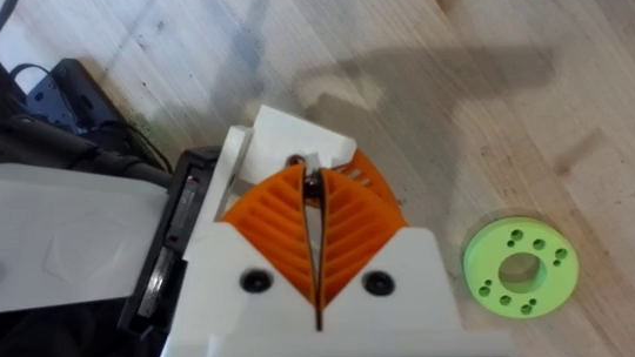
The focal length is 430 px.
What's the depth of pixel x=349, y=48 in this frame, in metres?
About 0.367m from the camera.
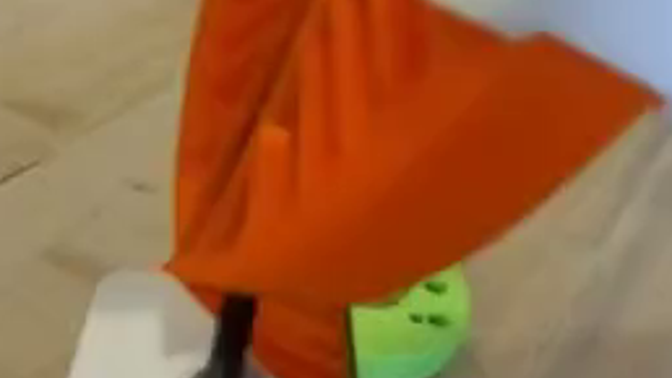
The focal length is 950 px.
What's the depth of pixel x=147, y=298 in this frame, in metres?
About 0.144m from the camera.
